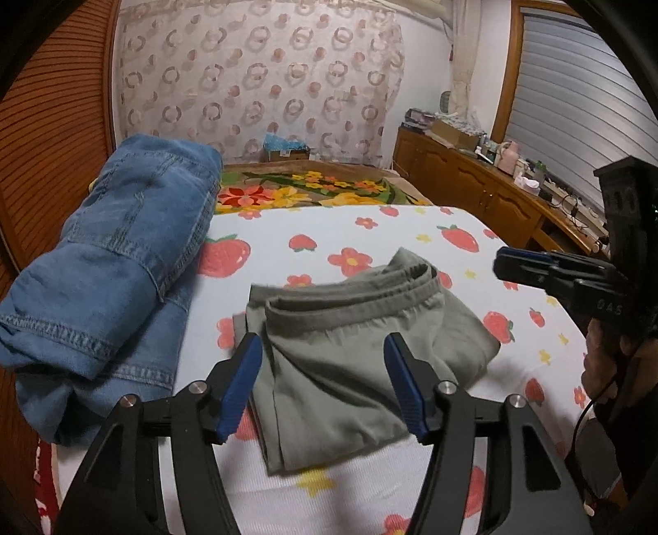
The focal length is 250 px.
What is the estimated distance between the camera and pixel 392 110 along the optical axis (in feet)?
6.022

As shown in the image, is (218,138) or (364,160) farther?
(364,160)

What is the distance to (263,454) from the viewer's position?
0.460ft

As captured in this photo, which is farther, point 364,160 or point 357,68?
point 364,160

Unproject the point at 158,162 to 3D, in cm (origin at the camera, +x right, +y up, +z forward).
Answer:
(-16.5, 11.5, 19.7)

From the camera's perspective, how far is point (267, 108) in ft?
5.427

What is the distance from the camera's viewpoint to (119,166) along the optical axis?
189 millimetres

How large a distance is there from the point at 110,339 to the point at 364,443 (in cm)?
17.6

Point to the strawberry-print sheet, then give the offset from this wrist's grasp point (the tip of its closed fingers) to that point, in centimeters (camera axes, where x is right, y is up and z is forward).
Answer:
(369,231), offset (6.7, 10.2, 23.3)

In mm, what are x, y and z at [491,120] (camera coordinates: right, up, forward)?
(1332, 1254, 1413)

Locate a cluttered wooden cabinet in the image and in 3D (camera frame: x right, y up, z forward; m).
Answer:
(485,185), at (1.001, 0.572, 1.282)

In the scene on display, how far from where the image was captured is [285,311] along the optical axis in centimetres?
17.7

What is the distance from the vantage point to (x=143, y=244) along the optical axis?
0.492 ft

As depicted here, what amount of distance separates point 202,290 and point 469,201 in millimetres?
1676

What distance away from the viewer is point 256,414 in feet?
0.493

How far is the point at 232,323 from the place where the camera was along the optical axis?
22.1 centimetres

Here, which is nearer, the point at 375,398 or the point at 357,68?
the point at 375,398

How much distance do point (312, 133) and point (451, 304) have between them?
6.708 feet

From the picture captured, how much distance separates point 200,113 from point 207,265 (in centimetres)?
201.1
